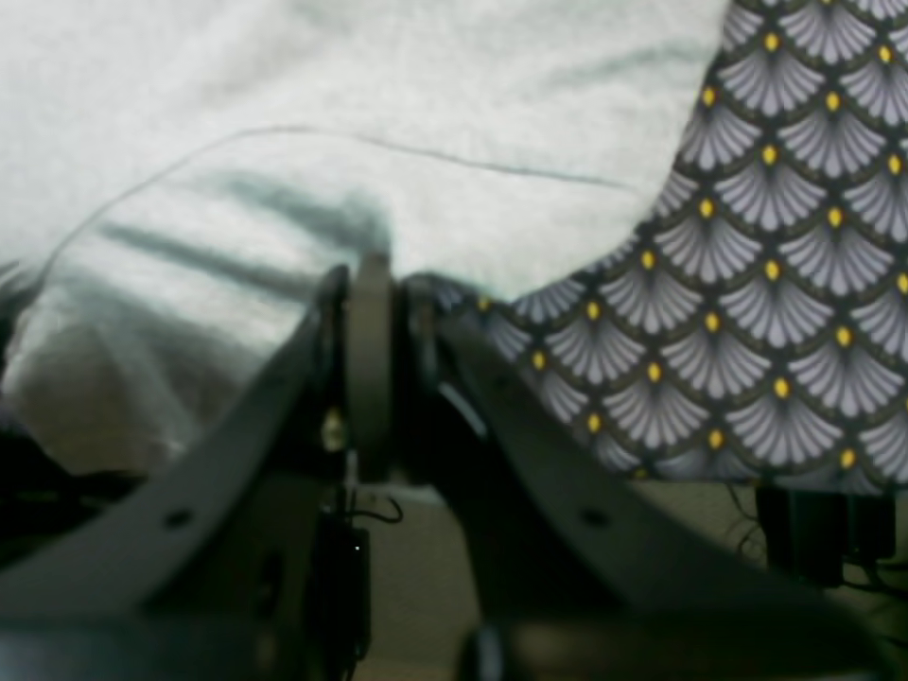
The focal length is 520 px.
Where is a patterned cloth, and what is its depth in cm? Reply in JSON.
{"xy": [762, 351], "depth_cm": 17.5}
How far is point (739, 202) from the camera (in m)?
0.18
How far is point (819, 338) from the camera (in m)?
0.17
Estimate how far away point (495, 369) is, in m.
0.09
